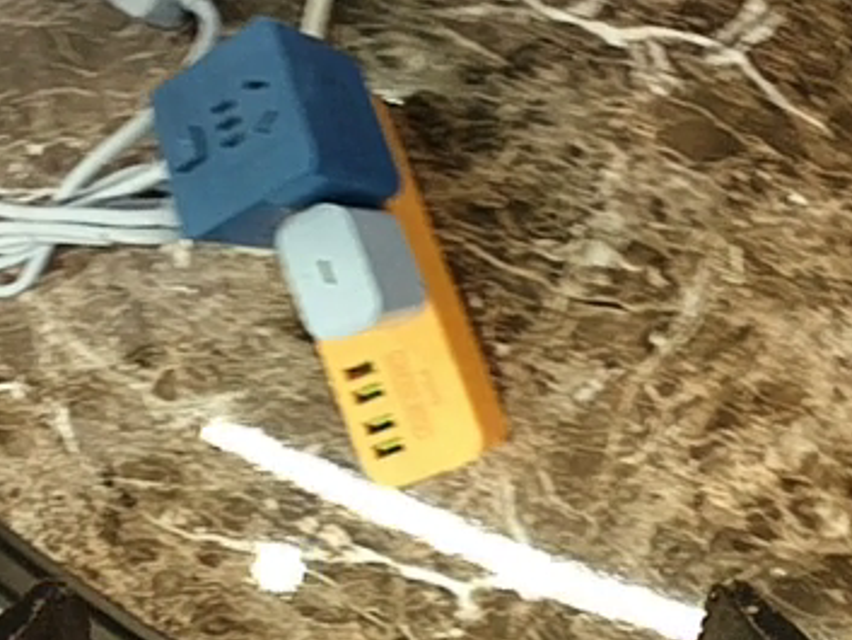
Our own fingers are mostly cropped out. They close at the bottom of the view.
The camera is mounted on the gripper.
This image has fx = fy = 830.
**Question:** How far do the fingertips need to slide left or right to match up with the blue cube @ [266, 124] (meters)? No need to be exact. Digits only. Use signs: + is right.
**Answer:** -0.04

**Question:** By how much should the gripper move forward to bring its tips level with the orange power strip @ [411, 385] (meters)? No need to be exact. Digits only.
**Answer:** 0.18

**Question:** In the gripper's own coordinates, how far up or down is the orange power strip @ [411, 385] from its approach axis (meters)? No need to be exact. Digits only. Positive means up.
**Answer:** -0.10

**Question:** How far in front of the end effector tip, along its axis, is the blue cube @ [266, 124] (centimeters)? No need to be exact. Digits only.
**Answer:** 19

